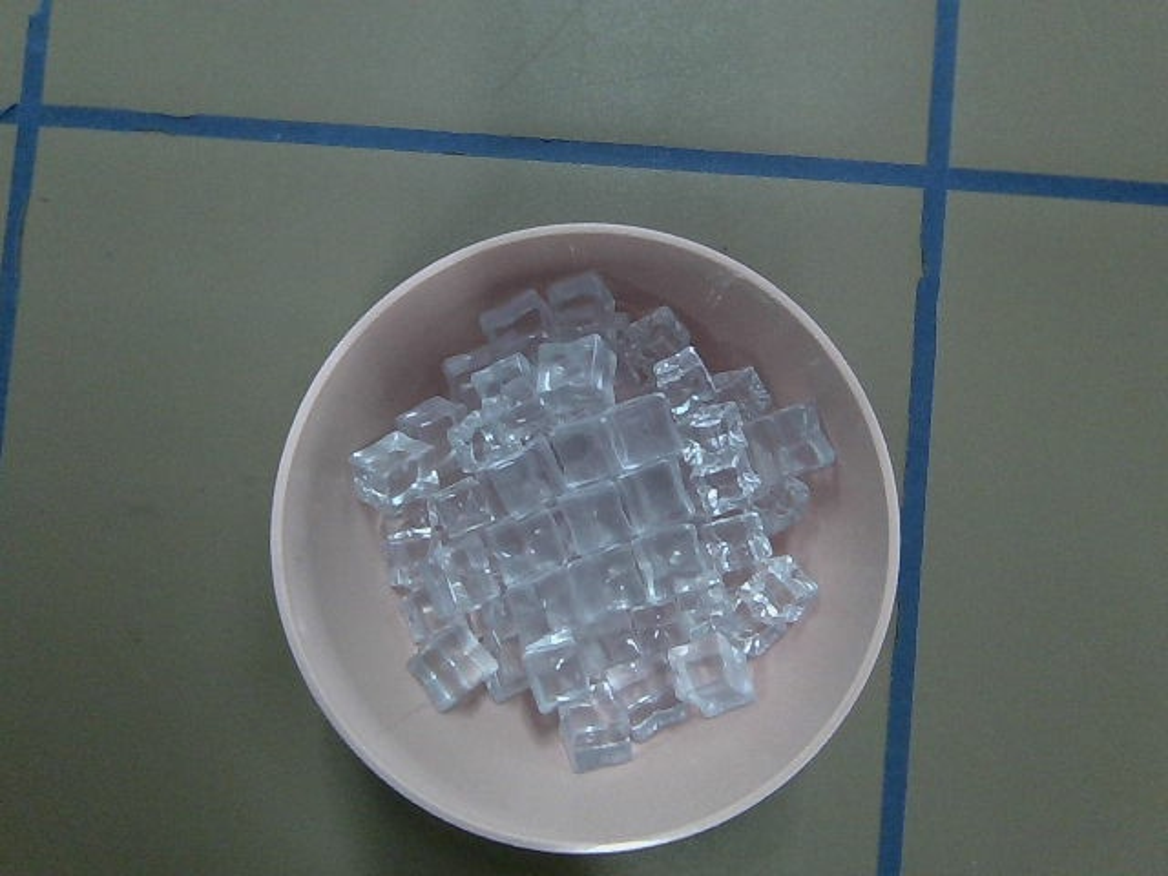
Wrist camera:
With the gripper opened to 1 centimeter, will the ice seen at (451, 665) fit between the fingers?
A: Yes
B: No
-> B: No
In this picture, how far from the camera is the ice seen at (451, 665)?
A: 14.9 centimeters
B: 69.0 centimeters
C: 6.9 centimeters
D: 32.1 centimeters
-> D: 32.1 centimeters
